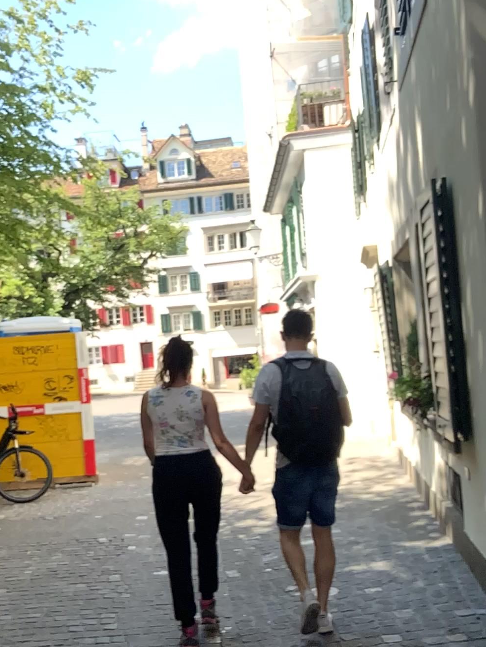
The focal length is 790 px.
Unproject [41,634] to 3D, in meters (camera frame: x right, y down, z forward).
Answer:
(-1.15, 1.79, 4.39)

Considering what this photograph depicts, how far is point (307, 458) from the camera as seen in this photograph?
4115 millimetres

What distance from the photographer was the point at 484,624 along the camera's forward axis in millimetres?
4083

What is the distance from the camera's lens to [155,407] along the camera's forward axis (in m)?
4.34

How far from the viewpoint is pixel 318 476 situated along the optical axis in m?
4.17

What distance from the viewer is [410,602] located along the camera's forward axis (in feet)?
14.8

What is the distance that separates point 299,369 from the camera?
412 centimetres

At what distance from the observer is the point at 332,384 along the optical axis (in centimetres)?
413

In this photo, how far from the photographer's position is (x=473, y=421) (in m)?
4.42

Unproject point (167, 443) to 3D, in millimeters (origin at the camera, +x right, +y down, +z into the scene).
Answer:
(-414, 657, 4277)

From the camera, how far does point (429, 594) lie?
4.62m
